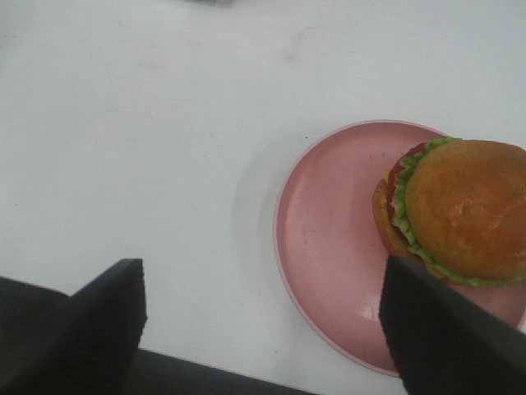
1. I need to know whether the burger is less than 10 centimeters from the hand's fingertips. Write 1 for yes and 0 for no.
0
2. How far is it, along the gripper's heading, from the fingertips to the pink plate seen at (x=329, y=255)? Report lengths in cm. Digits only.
19.1
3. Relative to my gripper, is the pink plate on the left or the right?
right
